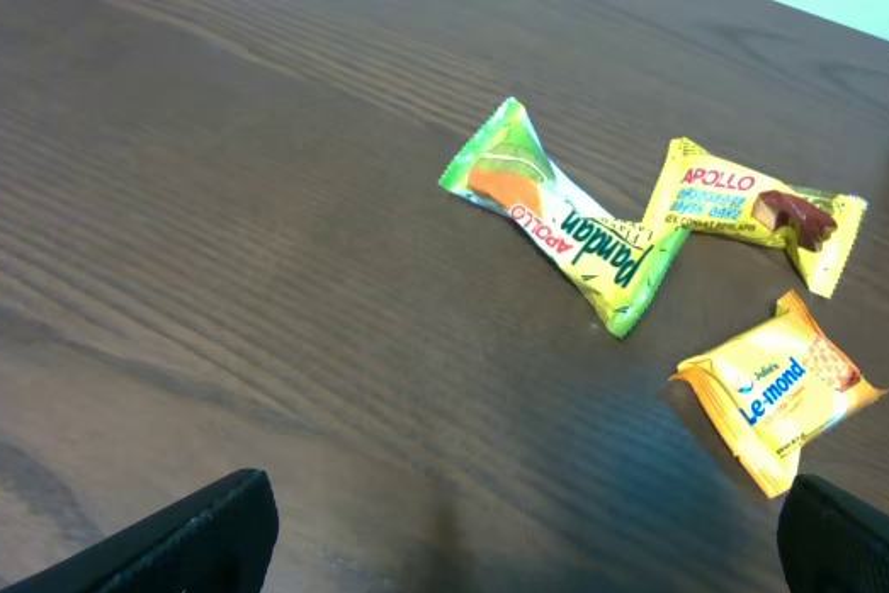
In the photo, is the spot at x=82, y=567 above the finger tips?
No.
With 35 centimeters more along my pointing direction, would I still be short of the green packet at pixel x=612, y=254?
No.
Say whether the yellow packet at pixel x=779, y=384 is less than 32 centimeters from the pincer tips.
Yes.
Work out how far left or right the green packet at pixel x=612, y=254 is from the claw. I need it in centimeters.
Just about 3.8 centimeters to the right.
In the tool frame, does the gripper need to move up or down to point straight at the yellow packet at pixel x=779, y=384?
Move down.
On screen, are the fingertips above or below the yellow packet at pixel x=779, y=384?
In the image, the fingertips are below the yellow packet at pixel x=779, y=384.
